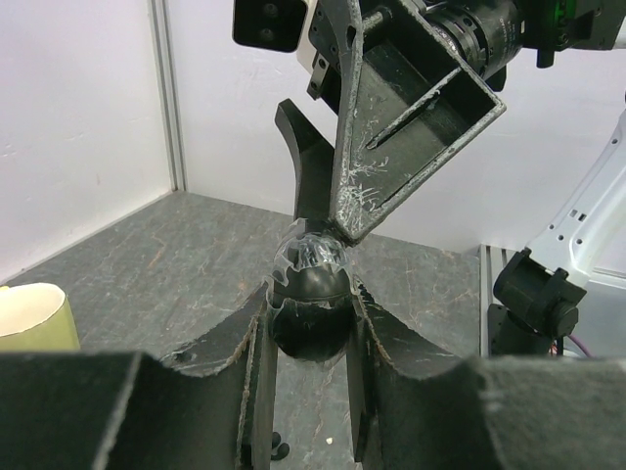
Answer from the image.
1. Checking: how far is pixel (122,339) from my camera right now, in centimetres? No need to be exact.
about 50 centimetres
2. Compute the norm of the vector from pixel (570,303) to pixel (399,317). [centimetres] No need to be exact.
about 23 centimetres
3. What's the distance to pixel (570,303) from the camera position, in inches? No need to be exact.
about 17 inches
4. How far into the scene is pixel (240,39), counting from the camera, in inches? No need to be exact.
about 9 inches
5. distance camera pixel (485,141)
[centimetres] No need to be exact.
about 69 centimetres
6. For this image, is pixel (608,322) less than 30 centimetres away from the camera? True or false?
false
